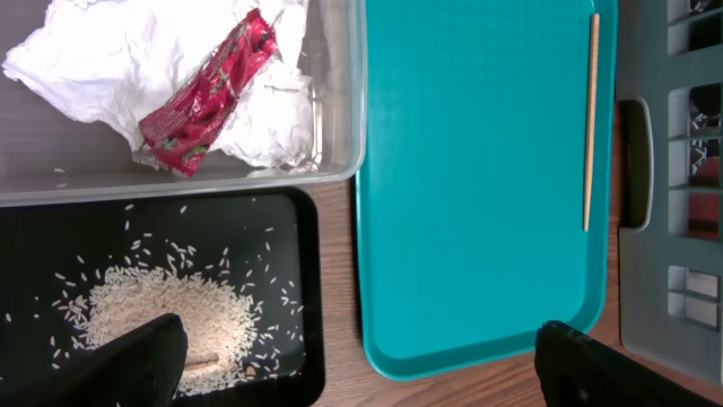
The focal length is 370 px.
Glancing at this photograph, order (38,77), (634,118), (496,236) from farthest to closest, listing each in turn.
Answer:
(634,118), (496,236), (38,77)

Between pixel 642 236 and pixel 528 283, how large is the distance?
147 millimetres

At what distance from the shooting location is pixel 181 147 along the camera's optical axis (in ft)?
0.741

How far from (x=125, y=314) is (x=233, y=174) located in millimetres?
138

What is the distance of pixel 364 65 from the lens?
23.0 cm

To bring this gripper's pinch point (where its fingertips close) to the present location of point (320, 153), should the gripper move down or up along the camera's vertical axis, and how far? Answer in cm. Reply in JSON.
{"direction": "up", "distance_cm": 7.8}

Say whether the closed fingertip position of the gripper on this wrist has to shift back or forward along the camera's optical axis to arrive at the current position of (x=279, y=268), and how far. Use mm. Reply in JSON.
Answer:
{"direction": "forward", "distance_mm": 228}

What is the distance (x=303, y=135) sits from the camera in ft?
1.009

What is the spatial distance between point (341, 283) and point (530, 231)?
0.721 feet

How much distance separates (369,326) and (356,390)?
2.77 inches

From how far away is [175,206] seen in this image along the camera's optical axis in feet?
0.957

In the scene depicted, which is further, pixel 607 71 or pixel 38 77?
pixel 607 71

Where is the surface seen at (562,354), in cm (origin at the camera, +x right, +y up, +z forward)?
(4.6, -3.4, 8.4)

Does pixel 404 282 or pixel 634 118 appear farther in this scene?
pixel 634 118

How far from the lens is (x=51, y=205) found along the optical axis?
0.865ft

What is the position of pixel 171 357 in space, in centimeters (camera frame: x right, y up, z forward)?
(-4.7, -3.7, 8.9)

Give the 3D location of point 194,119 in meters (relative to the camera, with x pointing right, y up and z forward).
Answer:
(-0.113, 0.058, 0.245)

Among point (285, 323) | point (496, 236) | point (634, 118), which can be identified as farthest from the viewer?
point (634, 118)

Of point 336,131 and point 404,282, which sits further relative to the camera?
point 404,282

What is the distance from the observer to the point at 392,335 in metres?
0.365

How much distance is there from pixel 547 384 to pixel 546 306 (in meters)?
0.382

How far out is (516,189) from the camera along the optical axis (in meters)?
0.395

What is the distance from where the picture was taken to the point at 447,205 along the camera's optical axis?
1.216ft

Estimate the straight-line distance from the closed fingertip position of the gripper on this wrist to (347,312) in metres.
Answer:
0.265

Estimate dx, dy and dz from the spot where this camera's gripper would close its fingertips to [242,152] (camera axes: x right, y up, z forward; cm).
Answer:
(-9.3, 7.5, 19.1)

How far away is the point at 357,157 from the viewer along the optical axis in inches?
9.42

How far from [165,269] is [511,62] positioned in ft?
1.244
